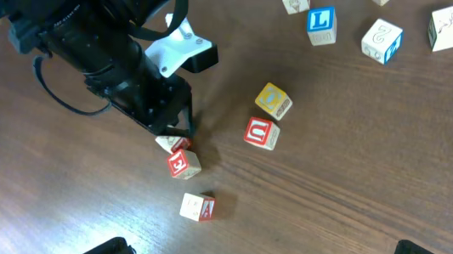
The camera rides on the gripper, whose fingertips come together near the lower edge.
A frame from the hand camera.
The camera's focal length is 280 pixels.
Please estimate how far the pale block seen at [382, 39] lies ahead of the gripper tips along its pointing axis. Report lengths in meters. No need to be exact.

0.25 meters

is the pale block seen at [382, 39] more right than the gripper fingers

Yes

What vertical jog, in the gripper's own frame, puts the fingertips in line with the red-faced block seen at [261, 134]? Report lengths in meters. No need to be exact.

Down 0.05 meters

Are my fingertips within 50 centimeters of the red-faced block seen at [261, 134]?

Yes

